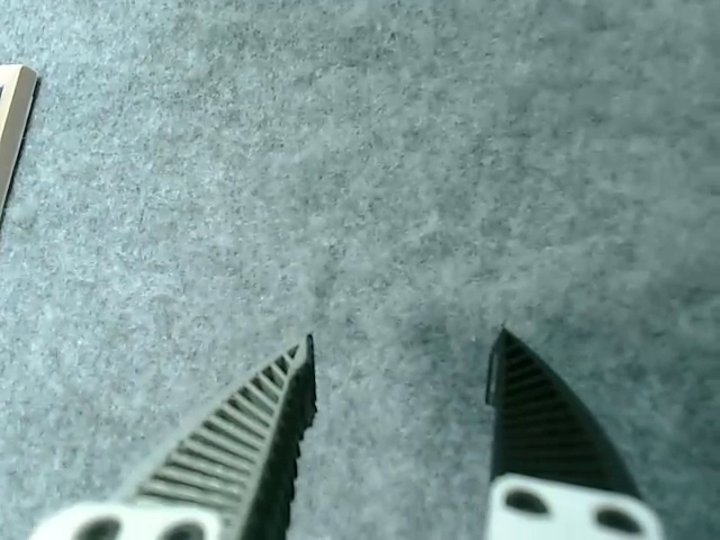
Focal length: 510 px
From where the camera is, is the tray at (x=12, y=125) the more distant one compared to pixel (x=224, y=25)?
[A] No
[B] Yes
B
ok so pixel (x=401, y=317) and pixel (x=78, y=239), which one is further away from the camera in this shot
[A] pixel (x=78, y=239)
[B] pixel (x=401, y=317)
A
Which is farther out, pixel (x=600, y=177) or pixel (x=213, y=39)?
[A] pixel (x=213, y=39)
[B] pixel (x=600, y=177)
A
camera distance: pixel (x=682, y=24) less than pixel (x=165, y=181)?
[A] Yes
[B] No
A
